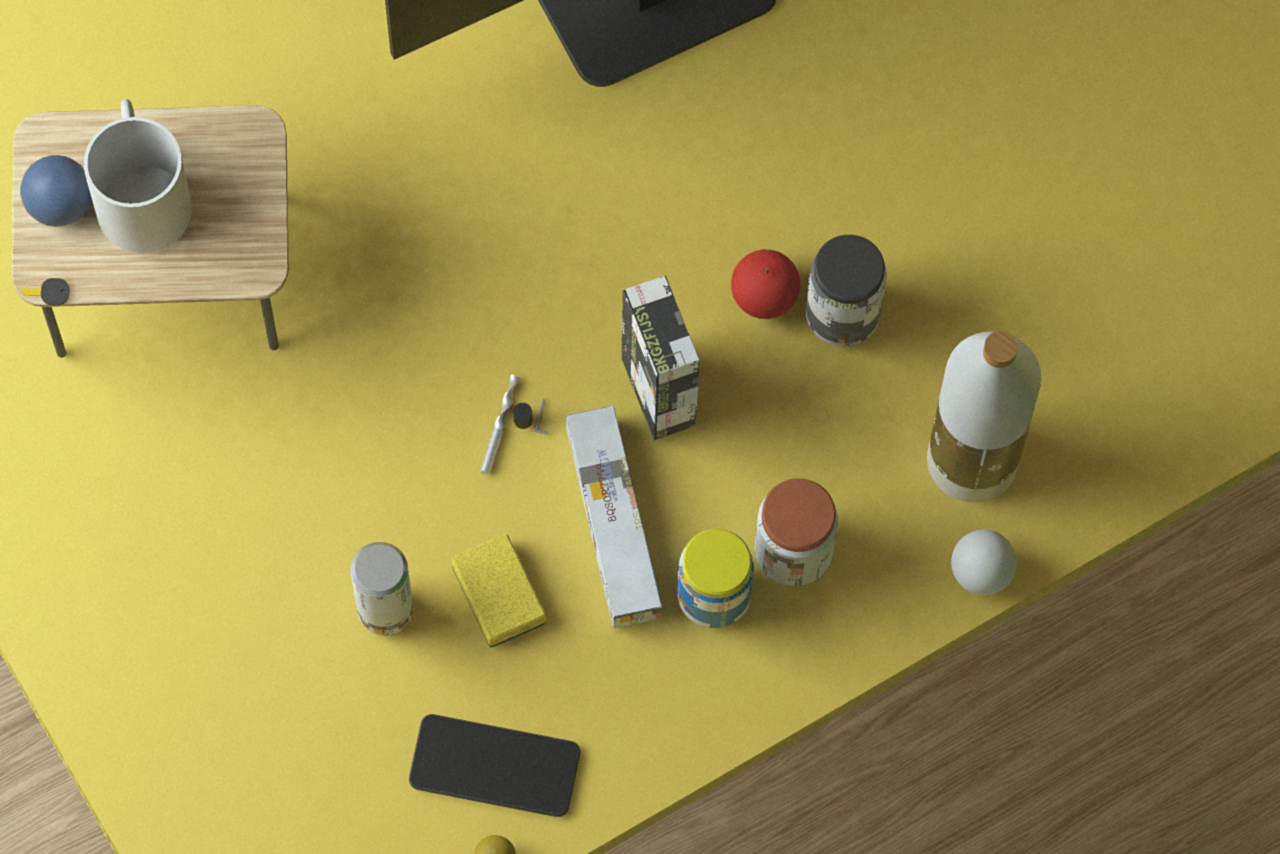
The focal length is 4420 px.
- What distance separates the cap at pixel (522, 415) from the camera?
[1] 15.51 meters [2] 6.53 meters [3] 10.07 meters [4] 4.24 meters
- [4]
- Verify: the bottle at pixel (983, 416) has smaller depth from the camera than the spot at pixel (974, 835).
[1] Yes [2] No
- [1]
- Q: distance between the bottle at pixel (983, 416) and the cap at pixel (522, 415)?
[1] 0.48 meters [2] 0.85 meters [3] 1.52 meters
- [1]
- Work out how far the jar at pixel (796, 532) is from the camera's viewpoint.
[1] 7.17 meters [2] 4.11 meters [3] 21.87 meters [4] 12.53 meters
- [2]
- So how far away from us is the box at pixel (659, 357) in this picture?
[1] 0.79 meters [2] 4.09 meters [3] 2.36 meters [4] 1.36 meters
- [2]
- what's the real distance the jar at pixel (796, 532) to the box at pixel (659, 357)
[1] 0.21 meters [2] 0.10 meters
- [1]
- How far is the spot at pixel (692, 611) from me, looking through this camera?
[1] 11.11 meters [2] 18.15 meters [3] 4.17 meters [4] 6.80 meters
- [3]
